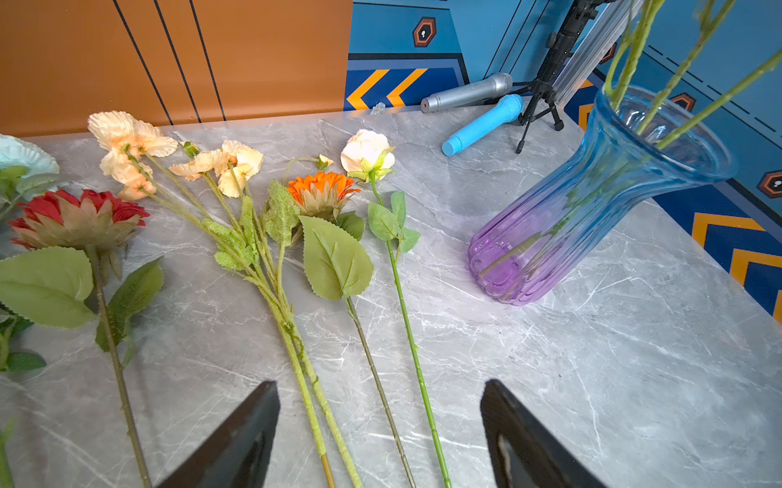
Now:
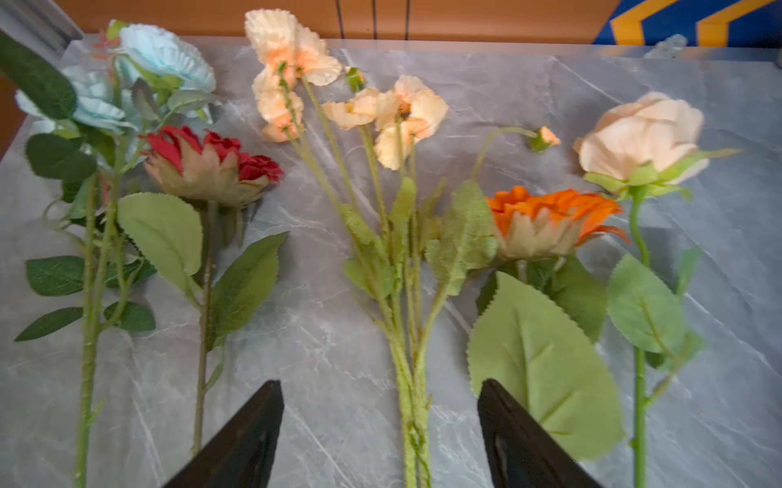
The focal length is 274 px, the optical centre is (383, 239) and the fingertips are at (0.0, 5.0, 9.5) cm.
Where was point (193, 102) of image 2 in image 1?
[43, 184]
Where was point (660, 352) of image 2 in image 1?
[393, 238]
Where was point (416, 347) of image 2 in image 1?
[276, 283]
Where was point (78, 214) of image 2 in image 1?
out of view
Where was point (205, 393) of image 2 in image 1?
[122, 370]
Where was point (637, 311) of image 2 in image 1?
[381, 225]
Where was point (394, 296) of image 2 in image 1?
[255, 263]
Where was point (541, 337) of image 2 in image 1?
[330, 241]
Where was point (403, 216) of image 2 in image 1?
[248, 215]
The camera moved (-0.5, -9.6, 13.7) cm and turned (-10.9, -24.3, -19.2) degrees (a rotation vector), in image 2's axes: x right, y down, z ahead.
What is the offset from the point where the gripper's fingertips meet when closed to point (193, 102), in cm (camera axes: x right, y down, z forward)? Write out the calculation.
Same point in image 1: (43, 184)
Lens distortion: small
Corrected for the turn = (43, 184) rotated by (10.9, 24.3, 19.2) degrees = (262, 84)
Parallax in x = 262 - 193 = 69 px
Pixels from centre = 262 - 383 = -121 px
Depth = (focal length × move right - pixels from centre × move ahead) / parallax = (274 × (-0.5) - (-121) × 13.7) / 69 = (-137 - (-1657.7)) / 69 = 1520.7 / 69 = 22.0 cm
Right of the camera ≈ -15.2 cm
Down from the camera ≈ -10.4 cm
Offset = (right, down, depth) - fingertips = (-15.2, -10.4, 22.0) - (0.0, 5.0, 9.5) = (-15.2, -15.4, 12.5) cm
Between the fingers? no
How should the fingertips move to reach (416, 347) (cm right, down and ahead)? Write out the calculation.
Same point in image 1: (276, 283)
Lens distortion: small
Corrected for the turn = (276, 283) rotated by (10.9, 24.3, 19.2) degrees = (396, 213)
Parallax in y = 213 - 347 = -134 px
Pixels from centre = 213 - 239 = -26 px
Depth = (focal length × move down - pixels from centre × move ahead) / parallax = (274 × (-9.6) - (-26) × 13.7) / (-134) = (-2630.4 - (-356.2)) / (-134) = -2274.2 / (-134) = 17.0 cm
Right of the camera ≈ 2.1 cm
Down from the camera ≈ 6.2 cm
Offset = (right, down, depth) - fingertips = (2.1, 6.2, 17.0) - (0.0, 5.0, 9.5) = (2.1, 1.2, 7.5) cm
Between the fingers? no
